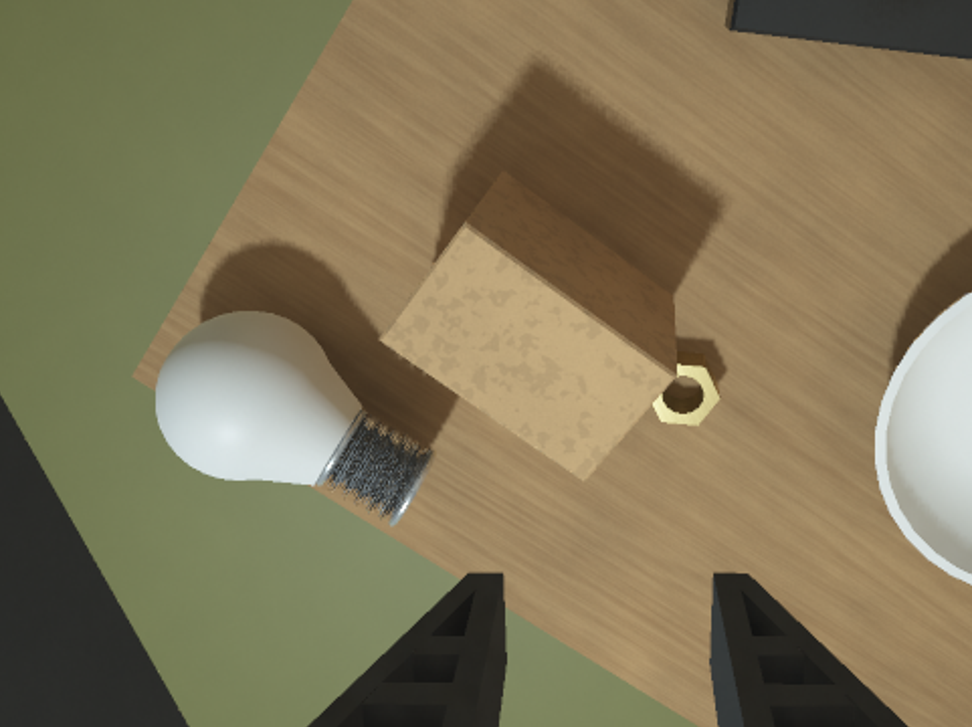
The bulb lies at roughly 25 centimeters from the camera.
The TCP, moving up or down in the tool frame to center on point (380, 19), needs to go 7 centimeters up.
The distance between the lens and the box at pixel (540, 328) is 22 centimeters.
Measured at the fingertips, my distance to the nut is 16 centimeters.
